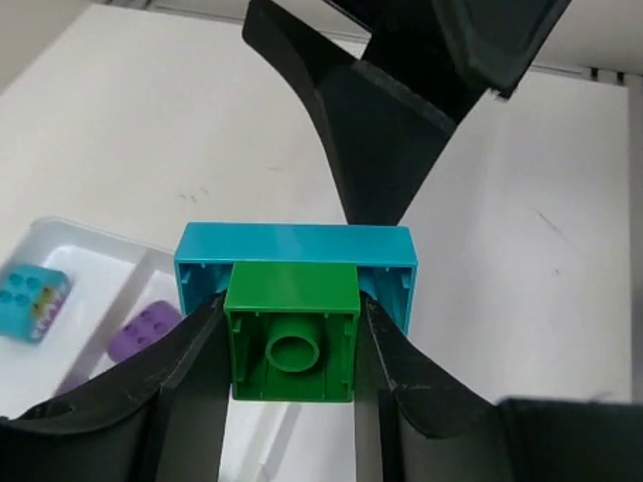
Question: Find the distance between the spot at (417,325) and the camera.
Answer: 44.9 centimeters

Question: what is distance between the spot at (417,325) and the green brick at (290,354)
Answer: 32.5 centimeters

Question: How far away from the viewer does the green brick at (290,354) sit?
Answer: 13.8 centimeters

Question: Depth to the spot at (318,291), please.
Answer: 13.4 centimeters

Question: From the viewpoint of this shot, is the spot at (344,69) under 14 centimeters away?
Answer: Nope

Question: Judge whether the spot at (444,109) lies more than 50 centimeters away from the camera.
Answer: Nope

